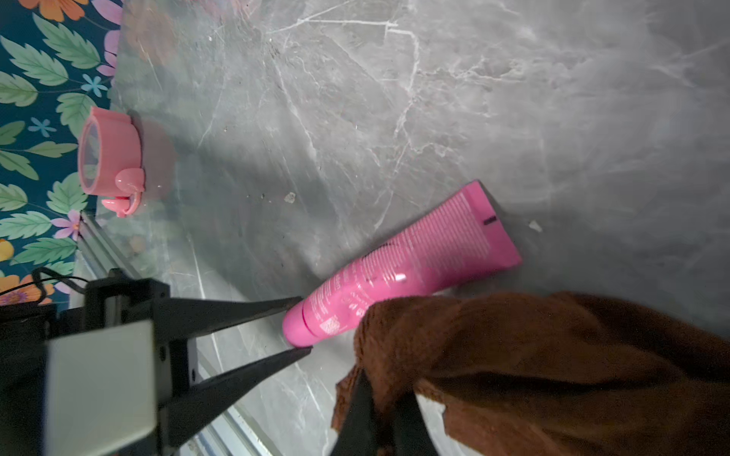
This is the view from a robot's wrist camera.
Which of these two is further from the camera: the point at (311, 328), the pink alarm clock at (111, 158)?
When the point at (311, 328) and the pink alarm clock at (111, 158) are compared by camera distance, the farther is the pink alarm clock at (111, 158).
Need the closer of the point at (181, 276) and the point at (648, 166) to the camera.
In the depth comparison of the point at (181, 276) and the point at (648, 166), the closer one is the point at (648, 166).
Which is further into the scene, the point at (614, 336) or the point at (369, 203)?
For the point at (614, 336) versus the point at (369, 203), the deeper object is the point at (369, 203).
